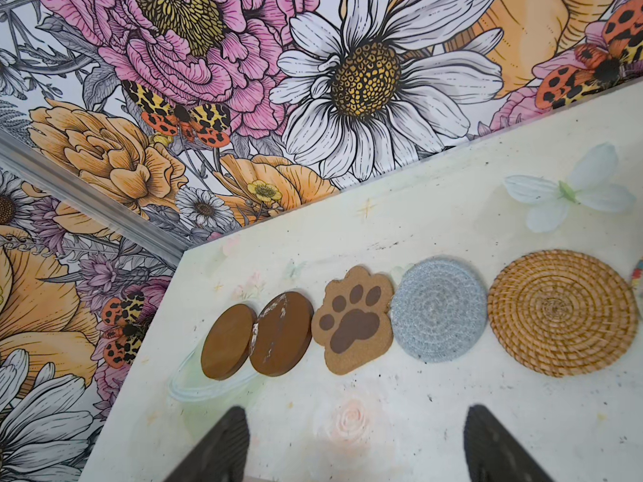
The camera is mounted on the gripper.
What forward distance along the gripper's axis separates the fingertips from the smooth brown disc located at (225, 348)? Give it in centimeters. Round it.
30 centimetres forward.
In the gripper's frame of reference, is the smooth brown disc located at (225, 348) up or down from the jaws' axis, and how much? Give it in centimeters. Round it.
26 centimetres down.
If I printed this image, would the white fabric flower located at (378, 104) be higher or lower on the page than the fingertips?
Higher.
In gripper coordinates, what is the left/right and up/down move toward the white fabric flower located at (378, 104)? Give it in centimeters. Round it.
4 centimetres right, 5 centimetres up.
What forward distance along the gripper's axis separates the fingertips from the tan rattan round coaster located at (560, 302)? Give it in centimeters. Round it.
16 centimetres forward.
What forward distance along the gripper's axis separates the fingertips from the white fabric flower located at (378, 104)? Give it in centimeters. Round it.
40 centimetres forward.
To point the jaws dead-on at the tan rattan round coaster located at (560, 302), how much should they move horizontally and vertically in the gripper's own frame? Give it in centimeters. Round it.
18 centimetres right, 8 centimetres down.
